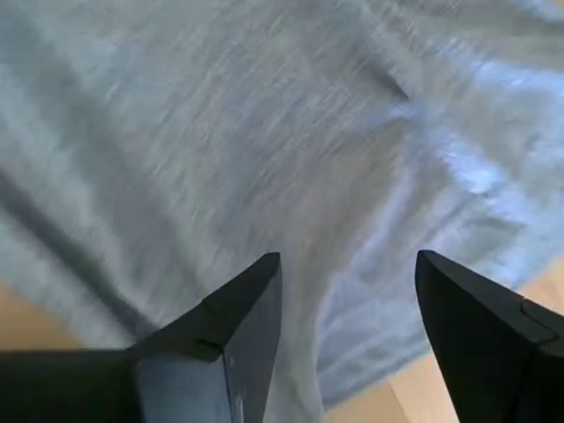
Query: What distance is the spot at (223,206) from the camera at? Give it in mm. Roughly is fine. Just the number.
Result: 161
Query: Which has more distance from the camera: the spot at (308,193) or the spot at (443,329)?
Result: spot at (308,193)
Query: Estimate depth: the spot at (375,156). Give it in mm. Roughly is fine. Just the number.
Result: 163
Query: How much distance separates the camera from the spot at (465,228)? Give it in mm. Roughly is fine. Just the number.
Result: 168
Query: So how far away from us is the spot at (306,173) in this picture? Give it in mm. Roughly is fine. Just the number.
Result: 161
